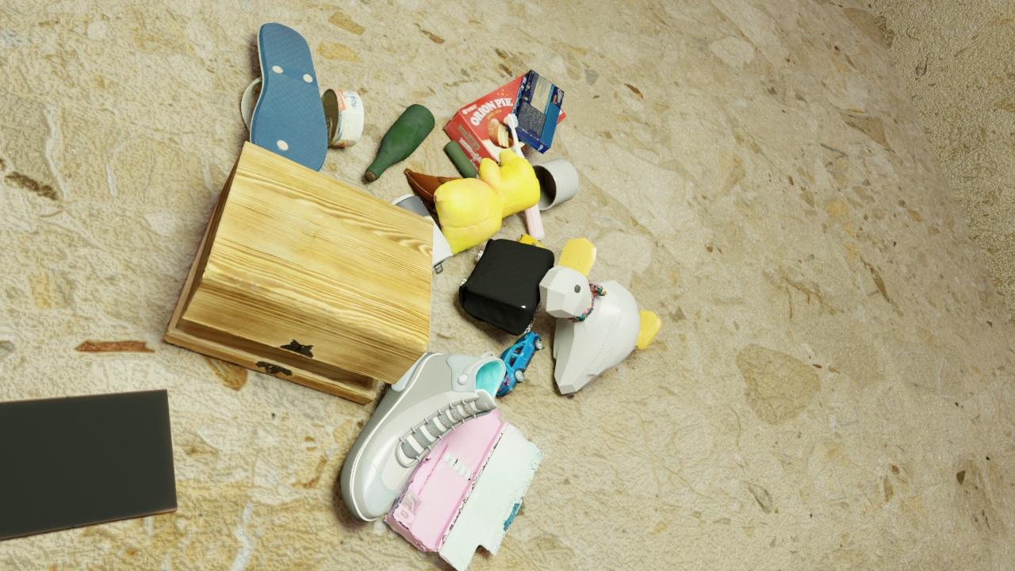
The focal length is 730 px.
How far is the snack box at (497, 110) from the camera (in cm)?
133.0
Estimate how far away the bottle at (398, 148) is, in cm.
117.0
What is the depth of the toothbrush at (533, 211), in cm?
126.0
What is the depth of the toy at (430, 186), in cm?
120.0
